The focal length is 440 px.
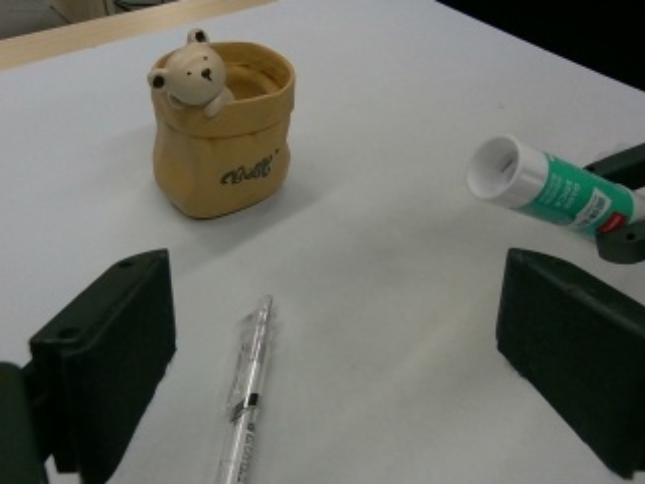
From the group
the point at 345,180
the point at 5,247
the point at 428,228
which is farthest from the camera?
the point at 345,180

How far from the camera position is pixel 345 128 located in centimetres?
34.9

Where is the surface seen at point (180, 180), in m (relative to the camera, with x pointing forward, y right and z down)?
(0.243, -0.080, -0.035)

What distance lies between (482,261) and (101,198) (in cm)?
23.8

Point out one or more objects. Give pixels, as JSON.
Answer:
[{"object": "clear pen", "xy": [248, 384]}]

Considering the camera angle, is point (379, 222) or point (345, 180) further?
point (345, 180)

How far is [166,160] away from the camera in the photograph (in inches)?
9.56

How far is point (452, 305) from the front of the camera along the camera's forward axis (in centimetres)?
24.8

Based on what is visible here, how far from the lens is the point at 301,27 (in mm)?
460

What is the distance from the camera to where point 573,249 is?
29.3 centimetres

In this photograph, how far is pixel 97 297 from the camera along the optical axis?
7.4 centimetres

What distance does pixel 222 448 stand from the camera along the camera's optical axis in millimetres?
182

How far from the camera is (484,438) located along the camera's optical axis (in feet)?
0.661

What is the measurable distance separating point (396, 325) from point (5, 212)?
0.233m

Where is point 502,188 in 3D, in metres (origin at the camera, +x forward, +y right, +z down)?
(0.161, 0.065, -0.019)

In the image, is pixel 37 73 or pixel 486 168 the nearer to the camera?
pixel 486 168

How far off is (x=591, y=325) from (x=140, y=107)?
1.108 ft

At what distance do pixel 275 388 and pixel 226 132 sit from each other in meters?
0.129
